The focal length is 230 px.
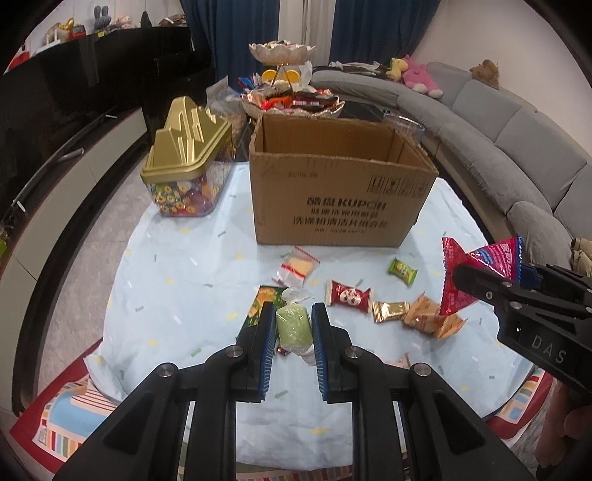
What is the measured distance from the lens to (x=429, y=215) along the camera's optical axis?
0.407m

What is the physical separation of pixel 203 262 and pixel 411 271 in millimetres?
311

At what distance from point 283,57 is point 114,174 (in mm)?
1255

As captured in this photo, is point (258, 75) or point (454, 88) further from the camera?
point (454, 88)

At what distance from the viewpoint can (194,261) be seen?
0.317 metres

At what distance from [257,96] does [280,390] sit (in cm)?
62.9

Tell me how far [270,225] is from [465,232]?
15.96 inches

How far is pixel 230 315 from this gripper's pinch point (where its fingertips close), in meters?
0.166

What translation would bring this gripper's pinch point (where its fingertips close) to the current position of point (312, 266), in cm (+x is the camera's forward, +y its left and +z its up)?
(18.4, -2.7, 1.4)

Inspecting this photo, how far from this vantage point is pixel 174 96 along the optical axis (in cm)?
144.0

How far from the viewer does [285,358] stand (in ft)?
0.790

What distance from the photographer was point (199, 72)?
152.1cm

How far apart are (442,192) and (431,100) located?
1761 millimetres

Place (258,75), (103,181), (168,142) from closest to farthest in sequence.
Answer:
(168,142), (258,75), (103,181)

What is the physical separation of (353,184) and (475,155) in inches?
41.29

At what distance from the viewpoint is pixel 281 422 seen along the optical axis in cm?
19.3

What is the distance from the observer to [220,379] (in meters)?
0.060

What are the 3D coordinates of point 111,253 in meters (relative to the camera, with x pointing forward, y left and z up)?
(0.811, 0.846, -0.011)

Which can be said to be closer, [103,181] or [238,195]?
[238,195]

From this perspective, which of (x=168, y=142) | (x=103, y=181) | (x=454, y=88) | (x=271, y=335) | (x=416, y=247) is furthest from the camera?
(x=454, y=88)

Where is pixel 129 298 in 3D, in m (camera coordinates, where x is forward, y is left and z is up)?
(0.269, 0.244, -0.069)

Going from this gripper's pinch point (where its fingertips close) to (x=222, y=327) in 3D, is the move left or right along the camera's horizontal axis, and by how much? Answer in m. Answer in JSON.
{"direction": "left", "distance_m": 0.087}

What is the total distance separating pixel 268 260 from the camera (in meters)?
0.323

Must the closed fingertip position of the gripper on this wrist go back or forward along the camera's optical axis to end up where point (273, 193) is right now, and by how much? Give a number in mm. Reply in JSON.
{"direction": "forward", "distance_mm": 130}

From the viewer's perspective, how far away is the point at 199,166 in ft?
0.996

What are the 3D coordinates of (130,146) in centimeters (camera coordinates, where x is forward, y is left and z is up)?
(112.1, 110.1, 70.5)

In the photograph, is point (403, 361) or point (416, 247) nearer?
point (403, 361)
